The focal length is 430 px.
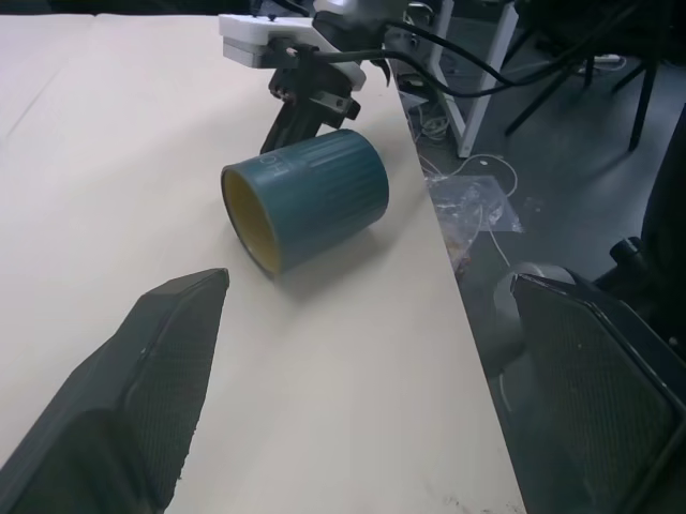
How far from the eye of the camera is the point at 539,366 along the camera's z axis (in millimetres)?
90

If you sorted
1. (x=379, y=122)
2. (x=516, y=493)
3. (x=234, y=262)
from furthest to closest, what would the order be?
(x=379, y=122) → (x=234, y=262) → (x=516, y=493)

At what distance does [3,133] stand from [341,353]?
1.352 ft

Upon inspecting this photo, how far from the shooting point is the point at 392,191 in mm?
349

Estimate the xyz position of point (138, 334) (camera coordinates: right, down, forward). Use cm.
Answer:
(-3.2, 1.2, 6.7)

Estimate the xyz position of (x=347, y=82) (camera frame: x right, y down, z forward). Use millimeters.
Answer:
(3, -129, 308)

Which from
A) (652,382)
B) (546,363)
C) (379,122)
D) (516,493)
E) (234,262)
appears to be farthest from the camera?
(379,122)

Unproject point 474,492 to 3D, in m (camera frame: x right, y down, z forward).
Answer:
(0.064, 0.115, 0.205)

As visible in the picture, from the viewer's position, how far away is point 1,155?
38.7 cm

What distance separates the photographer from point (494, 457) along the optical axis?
0.215 m

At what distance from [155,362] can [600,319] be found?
0.237 ft

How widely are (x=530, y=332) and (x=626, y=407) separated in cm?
3.0

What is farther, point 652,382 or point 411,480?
point 411,480

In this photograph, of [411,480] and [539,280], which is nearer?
[539,280]

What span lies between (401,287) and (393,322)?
29 millimetres

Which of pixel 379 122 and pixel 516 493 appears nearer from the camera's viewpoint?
pixel 516 493

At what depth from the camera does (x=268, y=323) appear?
0.265 metres

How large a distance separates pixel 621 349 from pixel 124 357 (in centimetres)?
7.6

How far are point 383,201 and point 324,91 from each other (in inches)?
3.60

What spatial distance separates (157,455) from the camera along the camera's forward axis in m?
0.065

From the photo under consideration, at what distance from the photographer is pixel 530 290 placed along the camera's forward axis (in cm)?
9.4

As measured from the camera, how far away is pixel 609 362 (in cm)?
6.8

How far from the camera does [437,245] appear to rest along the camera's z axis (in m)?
0.312
